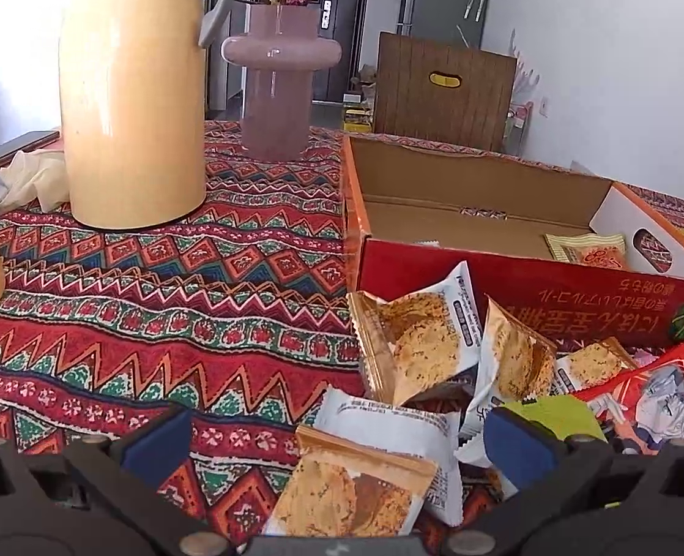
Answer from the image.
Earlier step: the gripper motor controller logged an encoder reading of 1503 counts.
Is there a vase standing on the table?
Yes, a vase is standing on the table.
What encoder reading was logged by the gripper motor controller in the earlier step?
The logged encoder reading was 1503 counts.
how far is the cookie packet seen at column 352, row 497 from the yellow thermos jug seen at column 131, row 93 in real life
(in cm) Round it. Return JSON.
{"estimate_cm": 33}
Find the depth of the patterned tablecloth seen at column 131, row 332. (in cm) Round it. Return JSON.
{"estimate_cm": 27}
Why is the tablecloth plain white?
The tablecloth is not plain white; it has a colourful pattern of zigzags and diamonds on a largely red background.
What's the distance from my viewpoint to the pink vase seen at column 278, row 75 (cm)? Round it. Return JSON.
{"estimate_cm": 51}
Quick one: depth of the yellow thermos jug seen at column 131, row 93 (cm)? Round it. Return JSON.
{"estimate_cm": 32}
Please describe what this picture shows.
The picture shows a gripper above a table with a patterned cloth, on which wrapped snack packets lie in front of an open red cardboard box, with a pale yellow jug and a pink vase nearby.
